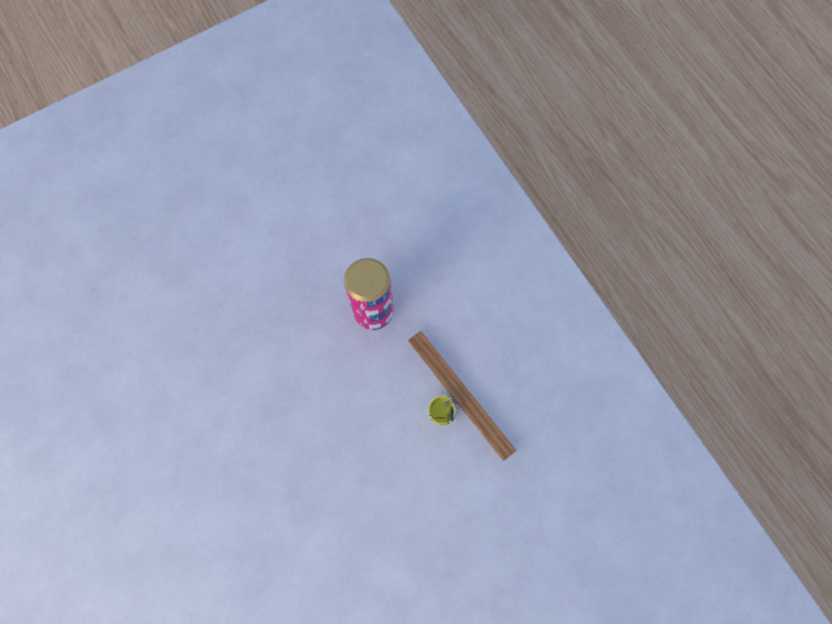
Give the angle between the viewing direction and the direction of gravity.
16°
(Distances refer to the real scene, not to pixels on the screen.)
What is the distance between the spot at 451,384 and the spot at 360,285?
18.8 cm
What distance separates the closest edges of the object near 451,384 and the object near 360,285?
3.5 cm
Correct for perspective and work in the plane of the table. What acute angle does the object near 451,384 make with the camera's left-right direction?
52°
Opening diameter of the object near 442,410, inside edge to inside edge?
3.3 cm
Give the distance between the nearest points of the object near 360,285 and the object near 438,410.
11.7 cm
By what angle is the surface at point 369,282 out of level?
0°
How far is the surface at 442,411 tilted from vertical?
90°
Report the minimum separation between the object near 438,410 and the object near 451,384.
0.5 cm
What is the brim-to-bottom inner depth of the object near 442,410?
2.0 cm
